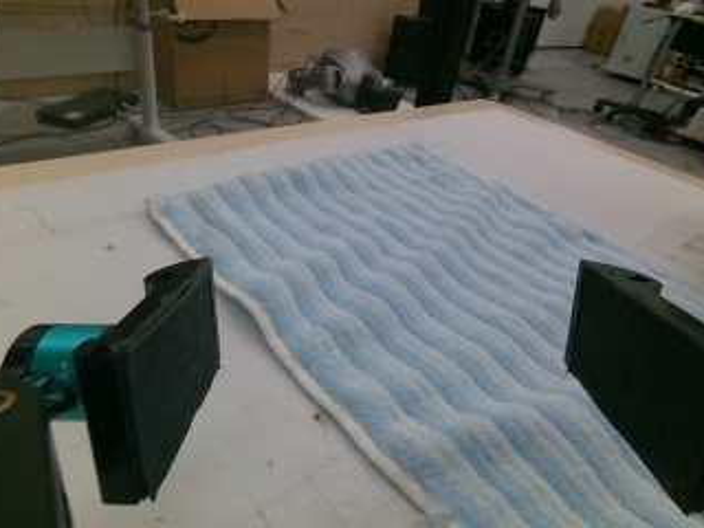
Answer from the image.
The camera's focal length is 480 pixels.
Which one's nearer, the spot at pixel (x=579, y=465) or the spot at pixel (x=658, y=370)? Format: JSON

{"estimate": "spot at pixel (x=658, y=370)"}

Which one's nearer, the spot at pixel (x=674, y=148) or the spot at pixel (x=86, y=366)? Format: JSON

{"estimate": "spot at pixel (x=86, y=366)"}

Which one's nearer, the spot at pixel (x=698, y=471) or the spot at pixel (x=238, y=97)? Format: JSON

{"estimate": "spot at pixel (x=698, y=471)"}

From this vantage point, how far off is the spot at pixel (x=144, y=108)? Report lengths in cm. Roughly is fine. Format: JSON

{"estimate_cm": 177}

